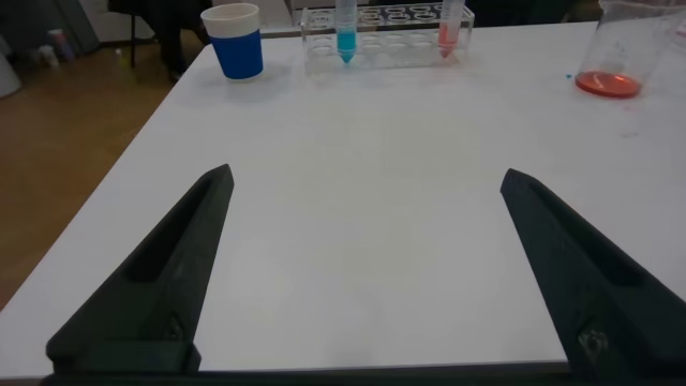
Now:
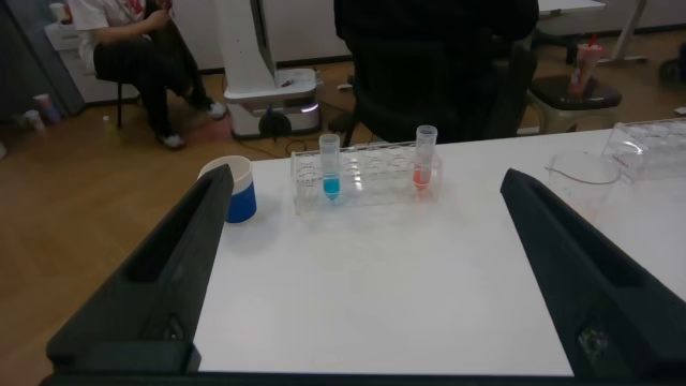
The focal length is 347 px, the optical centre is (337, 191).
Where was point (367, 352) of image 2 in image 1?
[379, 177]
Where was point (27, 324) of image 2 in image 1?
[40, 237]
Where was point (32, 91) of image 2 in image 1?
[47, 25]
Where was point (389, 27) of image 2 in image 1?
out of view
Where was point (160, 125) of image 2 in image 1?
[173, 61]
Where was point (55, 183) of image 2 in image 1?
[68, 115]
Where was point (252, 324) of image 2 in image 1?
[251, 155]
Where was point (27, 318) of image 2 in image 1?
[40, 233]
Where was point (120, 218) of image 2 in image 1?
hidden
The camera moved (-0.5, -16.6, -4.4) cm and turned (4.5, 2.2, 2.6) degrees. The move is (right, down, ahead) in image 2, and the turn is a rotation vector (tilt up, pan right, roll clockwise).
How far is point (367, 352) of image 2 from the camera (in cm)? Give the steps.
Match in image 1: (379, 177)
Lens distortion: small
With the camera's turn undone = (379, 177) rotated by (-4.5, -2.2, -2.6) degrees = (365, 203)
Shift in y = 203 - 352 = -149 px
Pixels from centre = 203 - 191 = 12 px
Depth = (focal length · move down - pixels from centre · move ahead) / shift = (347 · (-16.6) - 12 · (-4.4)) / (-149) = (-5760.2 - (-52.8)) / (-149) = -5707.4 / (-149) = 38.3 cm
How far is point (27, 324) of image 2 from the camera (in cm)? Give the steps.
Match in image 1: (40, 237)
Lens distortion: small
With the camera's turn undone = (40, 237) rotated by (-4.5, -2.2, -2.6) degrees = (14, 282)
Shift in y = 282 - 324 = -42 px
Pixels from centre = 282 - 191 = 91 px
Depth = (focal length · move down - pixels from centre · move ahead) / shift = (347 · (-16.6) - 91 · (-4.4)) / (-42) = (-5760.2 - (-400.4)) / (-42) = -5359.8 / (-42) = 127.6 cm
